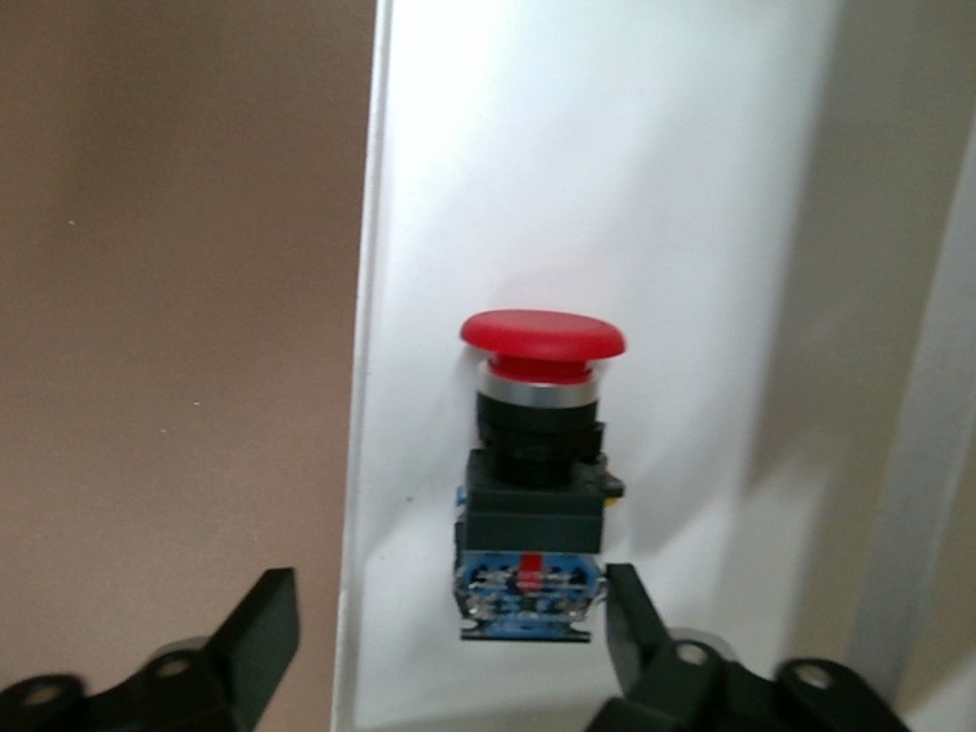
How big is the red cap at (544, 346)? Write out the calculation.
Physical size ≈ 5.4 cm
Opposite edges: (466, 341), (621, 352)
Size in pixels = sqrt((621 - 466)^2 + (352 - 341)^2) = 155 px
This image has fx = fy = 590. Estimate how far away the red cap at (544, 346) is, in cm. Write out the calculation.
Depth = focal length * physical size / size in pixels = 590 * 5.4 / 155 = 20.6 cm
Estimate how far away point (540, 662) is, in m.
0.272
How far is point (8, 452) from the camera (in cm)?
32.9
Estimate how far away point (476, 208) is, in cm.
23.4
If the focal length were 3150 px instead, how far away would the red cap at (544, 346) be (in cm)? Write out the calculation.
Depth = focal length * physical size / size in pixels = 3150 * 5.4 / 155 = 109.7 cm
